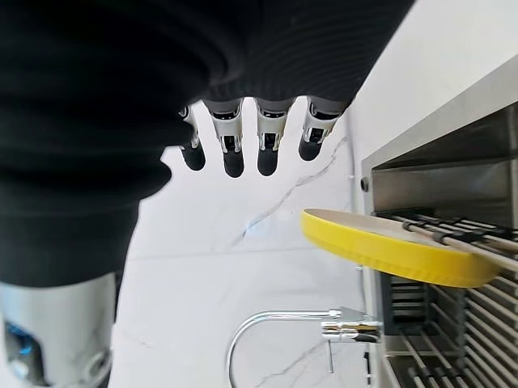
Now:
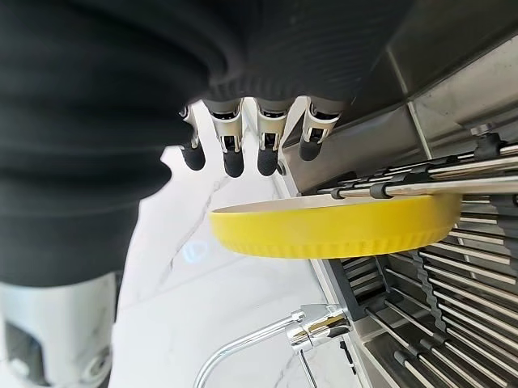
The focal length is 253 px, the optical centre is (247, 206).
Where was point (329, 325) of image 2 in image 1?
[359, 330]
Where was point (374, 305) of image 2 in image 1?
[408, 329]
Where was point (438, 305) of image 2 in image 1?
[464, 346]
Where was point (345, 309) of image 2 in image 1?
[380, 323]
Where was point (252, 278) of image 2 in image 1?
[304, 269]
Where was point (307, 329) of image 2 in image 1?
[339, 325]
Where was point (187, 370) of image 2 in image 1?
[229, 319]
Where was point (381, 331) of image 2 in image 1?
[407, 353]
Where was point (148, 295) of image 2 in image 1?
[218, 251]
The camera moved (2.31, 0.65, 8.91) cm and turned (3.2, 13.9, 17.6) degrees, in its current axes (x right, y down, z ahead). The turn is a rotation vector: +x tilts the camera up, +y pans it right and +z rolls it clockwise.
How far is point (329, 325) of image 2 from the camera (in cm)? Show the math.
Same point in image 1: (359, 330)
Lens distortion: small
Corrected for the turn = (359, 330) rotated by (-3.2, -13.9, -17.6) degrees = (325, 307)
Disparity in y = 307 - 325 = -18 px
Pixels from centre = 307 - 206 = 101 px
Depth = (focal length * move down - pixels from centre * move ahead) / disparity = (253 * 0.65 - 101 * 8.91) / (-18) = (164.45 - 899.91) / (-18) = -735.46 / (-18) = 40.9 cm
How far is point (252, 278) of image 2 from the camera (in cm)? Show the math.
Same point in image 1: (304, 269)
Lens distortion: small
Corrected for the turn = (304, 269) rotated by (-3.2, -13.9, -17.6) degrees = (261, 271)
Disparity in x = 261 - 252 = 9 px, too small to triangulate
Estimated depth ≈ 53.8 cm
